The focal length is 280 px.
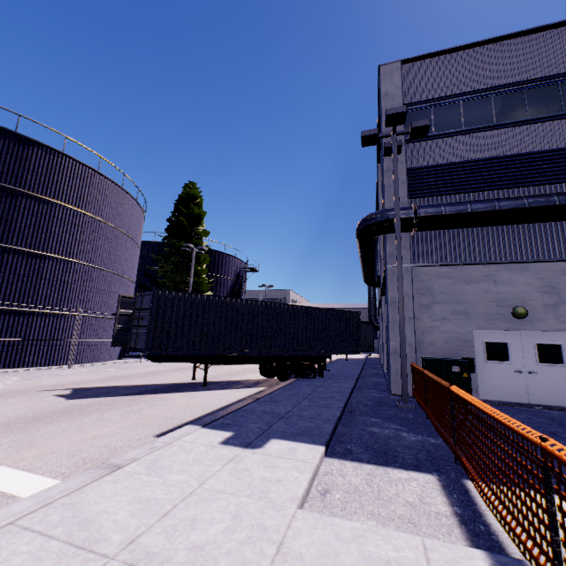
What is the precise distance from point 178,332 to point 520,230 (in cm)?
1365

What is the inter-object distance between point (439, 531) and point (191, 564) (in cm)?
258

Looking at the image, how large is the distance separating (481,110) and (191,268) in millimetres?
22841

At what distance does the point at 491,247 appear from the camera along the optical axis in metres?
10.9

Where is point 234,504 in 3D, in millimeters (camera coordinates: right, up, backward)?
(-538, -2472, -3158)

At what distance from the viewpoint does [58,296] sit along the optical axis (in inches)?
633

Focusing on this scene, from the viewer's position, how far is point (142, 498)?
3.21m

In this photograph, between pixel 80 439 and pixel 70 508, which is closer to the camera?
pixel 70 508

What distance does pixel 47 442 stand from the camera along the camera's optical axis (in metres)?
5.37

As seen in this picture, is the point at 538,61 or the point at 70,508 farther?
the point at 538,61

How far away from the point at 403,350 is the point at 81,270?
18388mm

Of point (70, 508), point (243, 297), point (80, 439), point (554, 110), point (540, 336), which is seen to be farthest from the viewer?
point (243, 297)

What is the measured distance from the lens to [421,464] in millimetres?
4730

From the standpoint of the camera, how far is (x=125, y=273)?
21.2 m

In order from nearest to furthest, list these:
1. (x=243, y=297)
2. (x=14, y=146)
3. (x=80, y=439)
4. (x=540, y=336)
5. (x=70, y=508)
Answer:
(x=70, y=508) < (x=80, y=439) < (x=540, y=336) < (x=14, y=146) < (x=243, y=297)

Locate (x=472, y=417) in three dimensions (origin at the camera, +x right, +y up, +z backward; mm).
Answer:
(2681, -1906, -4000)

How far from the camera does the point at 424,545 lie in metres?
2.63

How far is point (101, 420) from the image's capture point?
6.83 meters

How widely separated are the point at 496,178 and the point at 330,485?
12.9 m

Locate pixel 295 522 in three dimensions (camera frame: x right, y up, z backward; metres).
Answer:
(0.13, -2.45, -2.89)

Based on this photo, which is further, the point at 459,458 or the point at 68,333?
the point at 68,333

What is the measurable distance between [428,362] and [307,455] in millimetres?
6724

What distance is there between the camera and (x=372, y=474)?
14.2 feet
